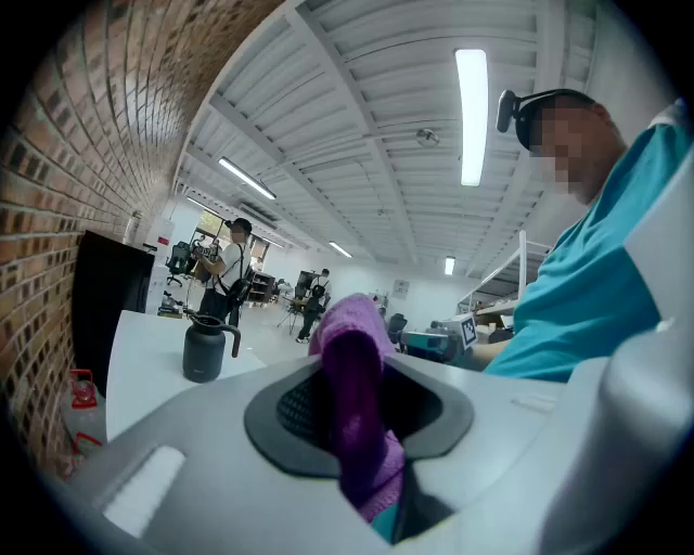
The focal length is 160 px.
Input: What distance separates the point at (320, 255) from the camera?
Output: 18.4 ft, roughly.
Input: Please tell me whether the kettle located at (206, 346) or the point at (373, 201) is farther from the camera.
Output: The point at (373, 201) is further away.
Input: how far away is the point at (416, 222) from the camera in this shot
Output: I'd say 10.1 ft.
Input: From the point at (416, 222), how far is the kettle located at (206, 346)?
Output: I get 11.4 ft.
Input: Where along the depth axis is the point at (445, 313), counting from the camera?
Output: It's roughly 13.5 ft from the lens.
